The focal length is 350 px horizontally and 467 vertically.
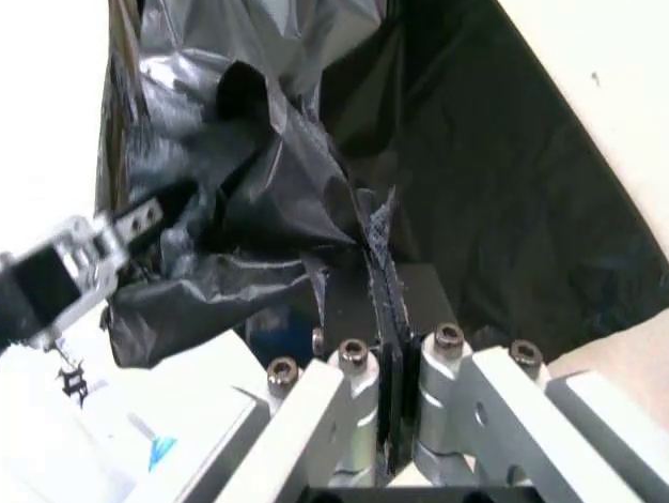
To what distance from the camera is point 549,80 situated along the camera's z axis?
9.94 inches

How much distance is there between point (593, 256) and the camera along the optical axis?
0.965 ft

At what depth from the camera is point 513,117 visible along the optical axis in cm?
26.7

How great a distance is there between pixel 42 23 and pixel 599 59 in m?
0.504

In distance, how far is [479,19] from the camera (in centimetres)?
24.4

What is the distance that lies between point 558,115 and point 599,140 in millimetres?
33

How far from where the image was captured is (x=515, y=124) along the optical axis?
269 millimetres

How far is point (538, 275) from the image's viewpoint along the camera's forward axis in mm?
309

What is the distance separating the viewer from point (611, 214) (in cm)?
27.6

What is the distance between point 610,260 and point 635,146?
0.074 m

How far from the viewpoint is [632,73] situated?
237mm

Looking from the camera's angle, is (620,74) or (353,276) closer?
(353,276)

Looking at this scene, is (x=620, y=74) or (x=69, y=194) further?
(x=69, y=194)

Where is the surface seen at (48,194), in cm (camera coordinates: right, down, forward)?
(-38.4, -5.8, 46.0)

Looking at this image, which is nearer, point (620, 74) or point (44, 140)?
point (620, 74)

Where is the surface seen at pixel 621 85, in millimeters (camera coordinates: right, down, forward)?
(200, -87, 242)

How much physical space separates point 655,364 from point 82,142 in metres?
0.622
